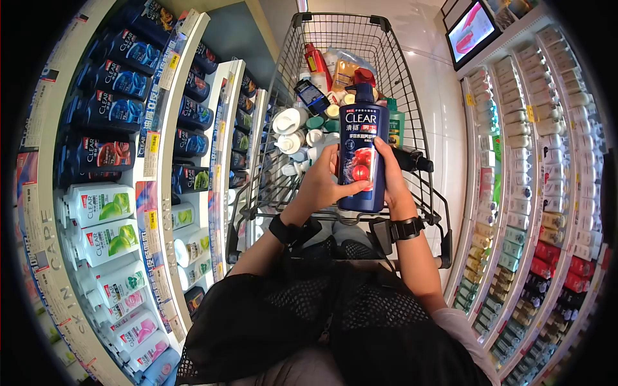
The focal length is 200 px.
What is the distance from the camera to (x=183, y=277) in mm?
479

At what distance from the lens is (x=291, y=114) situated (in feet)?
1.692

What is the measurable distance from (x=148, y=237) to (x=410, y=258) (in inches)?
21.23

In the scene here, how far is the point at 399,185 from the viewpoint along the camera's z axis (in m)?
0.313

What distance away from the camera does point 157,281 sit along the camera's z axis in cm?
31.9

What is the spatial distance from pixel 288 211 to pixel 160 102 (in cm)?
38.3

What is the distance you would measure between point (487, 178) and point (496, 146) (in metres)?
0.330

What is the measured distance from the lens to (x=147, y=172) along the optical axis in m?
0.299

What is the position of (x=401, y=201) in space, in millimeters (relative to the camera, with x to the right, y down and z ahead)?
(149, 5, 321)

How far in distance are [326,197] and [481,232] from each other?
1.454 meters

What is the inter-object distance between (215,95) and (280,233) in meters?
0.614

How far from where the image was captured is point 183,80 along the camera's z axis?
0.322 metres

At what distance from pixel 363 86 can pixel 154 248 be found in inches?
21.66

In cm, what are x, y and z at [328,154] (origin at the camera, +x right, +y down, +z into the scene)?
(2.1, -7.3, 32.8)

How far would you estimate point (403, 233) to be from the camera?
12.73 inches

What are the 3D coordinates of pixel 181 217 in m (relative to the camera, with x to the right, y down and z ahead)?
(-0.464, 0.066, 0.564)

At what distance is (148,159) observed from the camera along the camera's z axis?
0.968ft

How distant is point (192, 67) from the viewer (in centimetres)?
49.5
